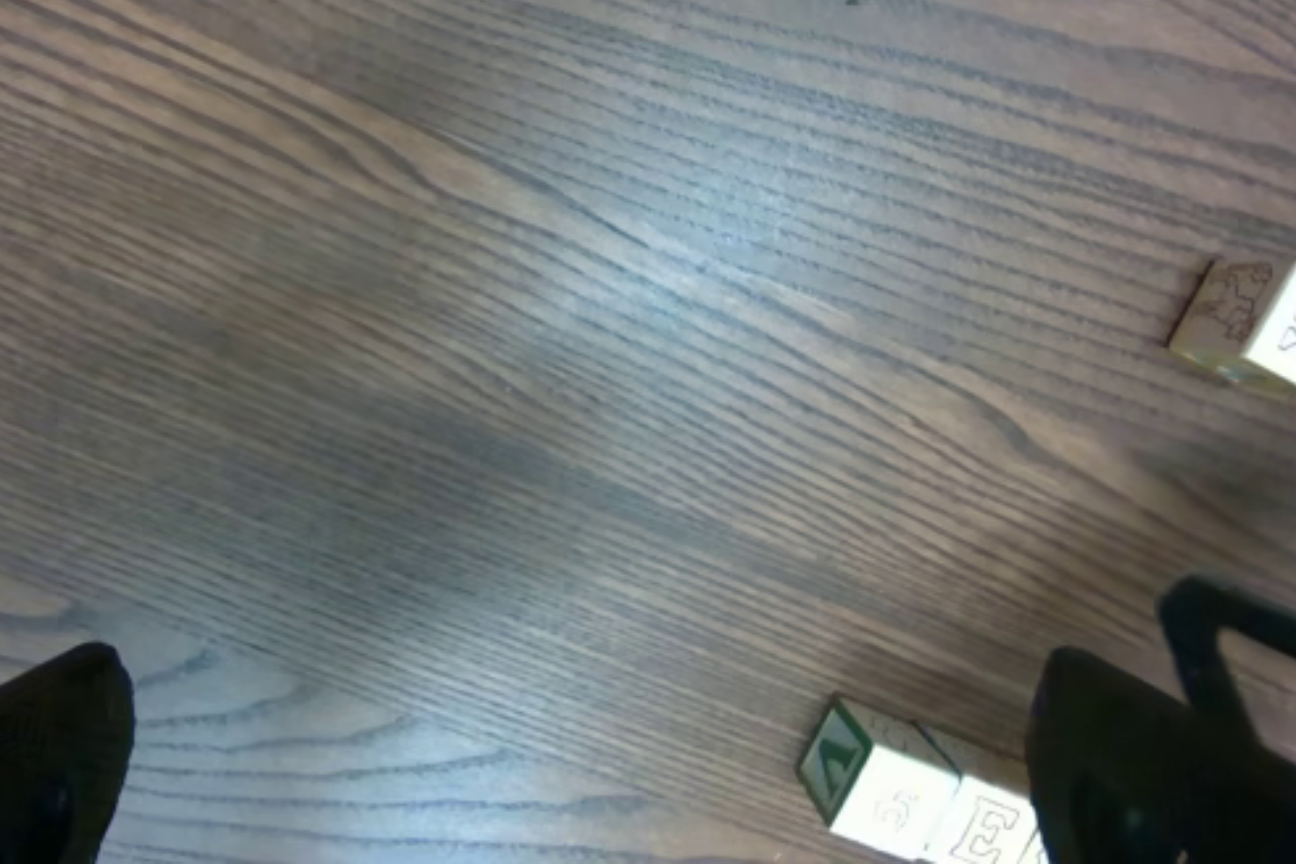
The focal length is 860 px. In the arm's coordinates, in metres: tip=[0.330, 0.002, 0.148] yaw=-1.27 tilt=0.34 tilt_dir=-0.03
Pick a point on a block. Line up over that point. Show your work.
Block: at (1276, 320)
Spot straight below the gripper: (504, 434)
Offset right in the image ≈ 0.212 m
Offset up in the image ≈ 0.037 m
Image right, in the arm's axes = (cos(yaw), sin(yaw)) = (cos(-1.27), sin(-1.27)) = (0.296, -0.955)
Image up, in the arm's axes = (-sin(yaw), cos(yaw)) = (0.955, 0.296)
Move = offset right × image right + offset up × image up = 0.212 × (0.296, -0.955) + 0.037 × (0.955, 0.296) = (0.098, -0.192) m
New position = tip + move = (0.330, 0.002) + (0.098, -0.192) = (0.428, -0.190) m
Distance to move = √(0.098² + (-0.192)²) = 0.216 m
Already lined up (within 0.02 m)? 0.216 ≥ 0.02, so no
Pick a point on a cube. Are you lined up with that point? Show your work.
Cube: at (989, 828)
Spot straight below the gripper: (504, 434)
Offset right in the image ≈ 0.143 m
Offset up in the image ≈ -0.114 m
Image right, in the arm's axes = (cos(yaw), sin(yaw)) = (cos(-1.27), sin(-1.27)) = (0.296, -0.955)
Image up, in the arm's axes = (-sin(yaw), cos(yaw)) = (0.955, 0.296)
Move = offset right × image right + offset up × image up = 0.143 × (0.296, -0.955) + (-0.114) × (0.955, 0.296) = (-0.067, -0.170) m
New position = tip + move = (0.330, 0.002) + (-0.067, -0.170) = (0.263, -0.168) m
Distance to move = √((-0.067)² + (-0.170)²) = 0.183 m
Lined up (within 0.02 m)? 0.183 ≥ 0.02, so no
